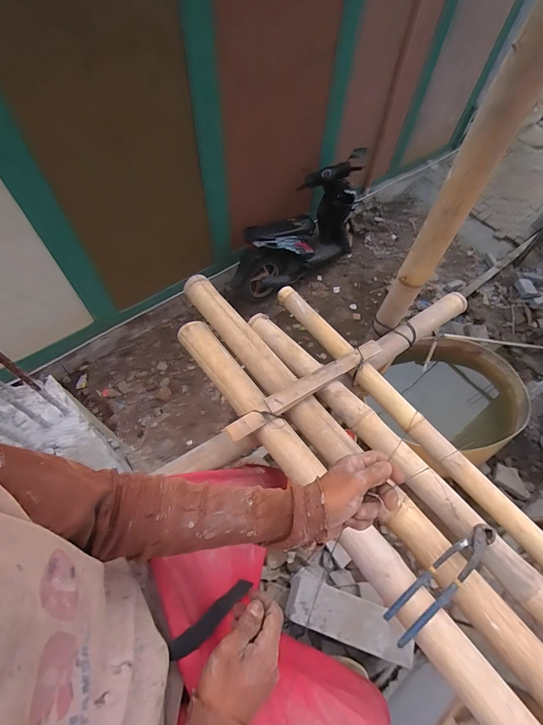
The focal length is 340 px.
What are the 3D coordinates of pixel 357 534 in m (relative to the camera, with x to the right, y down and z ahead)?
(0.137, 0.274, 0.545)

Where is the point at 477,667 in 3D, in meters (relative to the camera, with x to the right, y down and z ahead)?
(0.276, 0.408, 0.459)

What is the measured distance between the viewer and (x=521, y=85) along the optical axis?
16.33 inches

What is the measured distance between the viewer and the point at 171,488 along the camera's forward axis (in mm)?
381

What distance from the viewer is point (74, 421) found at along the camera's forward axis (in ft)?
2.359

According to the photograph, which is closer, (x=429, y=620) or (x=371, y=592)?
(x=429, y=620)

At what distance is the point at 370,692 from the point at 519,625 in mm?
253

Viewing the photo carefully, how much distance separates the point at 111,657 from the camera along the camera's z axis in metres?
0.338

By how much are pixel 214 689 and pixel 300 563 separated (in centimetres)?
236.5

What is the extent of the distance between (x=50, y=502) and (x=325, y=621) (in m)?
1.961

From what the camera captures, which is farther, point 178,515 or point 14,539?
point 178,515

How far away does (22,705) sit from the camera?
0.632 ft

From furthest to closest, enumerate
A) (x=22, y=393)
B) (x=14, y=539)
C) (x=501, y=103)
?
(x=22, y=393), (x=501, y=103), (x=14, y=539)

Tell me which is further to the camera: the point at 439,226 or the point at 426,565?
the point at 439,226

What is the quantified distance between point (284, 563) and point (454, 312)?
7.236 ft

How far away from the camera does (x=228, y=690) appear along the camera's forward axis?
1.067 feet

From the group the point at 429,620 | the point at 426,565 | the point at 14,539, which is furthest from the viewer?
the point at 426,565

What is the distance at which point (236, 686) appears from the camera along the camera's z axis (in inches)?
12.89

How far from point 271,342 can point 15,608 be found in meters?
0.608

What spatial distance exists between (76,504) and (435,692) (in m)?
2.467

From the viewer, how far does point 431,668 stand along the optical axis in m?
1.933

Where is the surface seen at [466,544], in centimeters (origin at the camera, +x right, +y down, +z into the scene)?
(30.3, 28.3, 53.2)

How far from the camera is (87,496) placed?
318 mm
